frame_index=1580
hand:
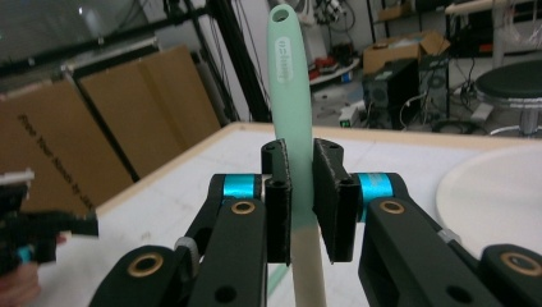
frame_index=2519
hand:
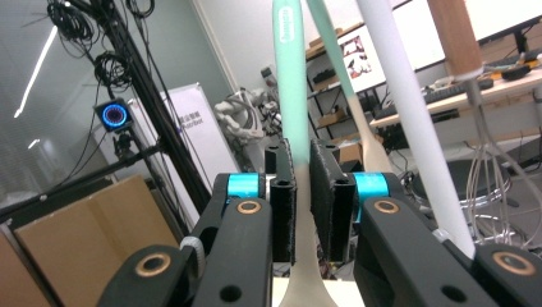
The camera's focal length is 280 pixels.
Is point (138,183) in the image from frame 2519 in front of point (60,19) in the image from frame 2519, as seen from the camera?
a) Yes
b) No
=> b
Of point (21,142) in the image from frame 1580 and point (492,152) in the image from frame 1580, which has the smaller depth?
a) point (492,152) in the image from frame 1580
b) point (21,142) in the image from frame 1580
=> a
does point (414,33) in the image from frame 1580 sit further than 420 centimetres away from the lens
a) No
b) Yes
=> a
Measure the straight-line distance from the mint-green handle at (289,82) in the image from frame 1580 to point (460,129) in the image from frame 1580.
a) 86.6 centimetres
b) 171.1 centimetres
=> b
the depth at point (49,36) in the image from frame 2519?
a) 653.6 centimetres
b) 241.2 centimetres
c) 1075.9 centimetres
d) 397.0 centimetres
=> b
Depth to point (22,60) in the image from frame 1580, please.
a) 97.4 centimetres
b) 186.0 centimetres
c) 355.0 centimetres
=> a
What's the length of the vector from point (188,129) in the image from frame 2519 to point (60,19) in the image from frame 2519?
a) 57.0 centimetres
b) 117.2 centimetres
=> b
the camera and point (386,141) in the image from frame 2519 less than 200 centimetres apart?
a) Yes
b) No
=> b
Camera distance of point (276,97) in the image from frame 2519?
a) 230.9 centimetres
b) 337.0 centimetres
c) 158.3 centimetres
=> b
